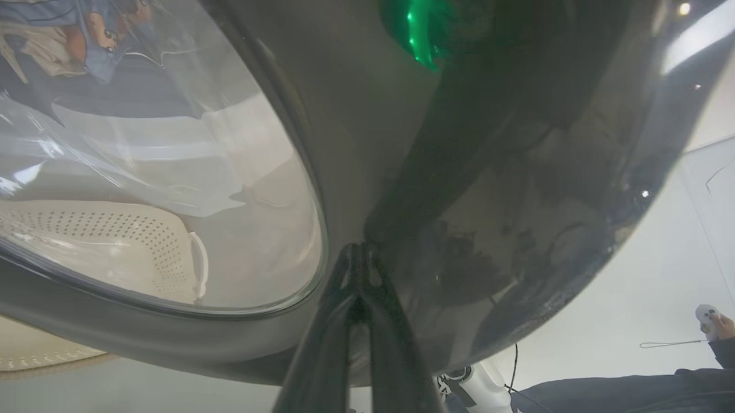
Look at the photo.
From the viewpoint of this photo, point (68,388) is 37.5 centimeters away.
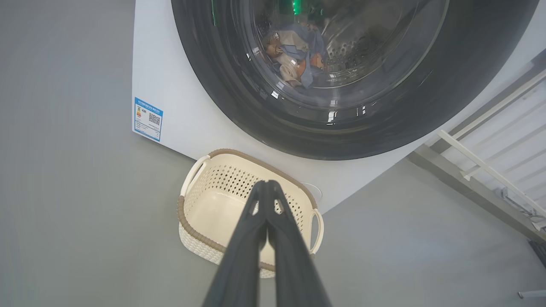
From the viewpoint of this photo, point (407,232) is 78.6 centimeters away.
